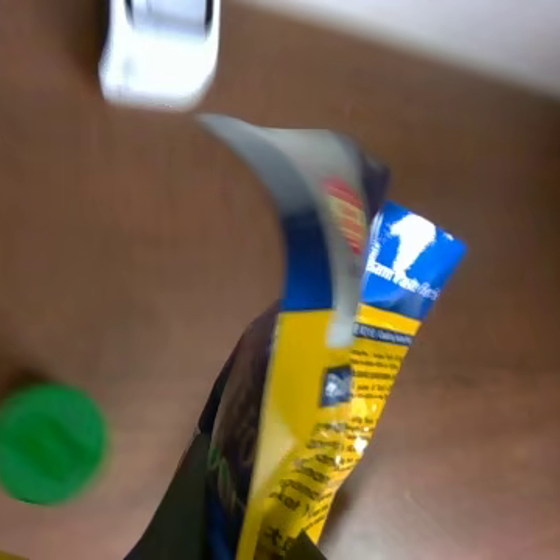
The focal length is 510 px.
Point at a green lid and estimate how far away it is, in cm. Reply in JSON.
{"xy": [47, 430], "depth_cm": 28.6}
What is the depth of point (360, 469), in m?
0.490
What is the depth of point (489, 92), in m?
0.717
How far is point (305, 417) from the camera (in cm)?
7.0
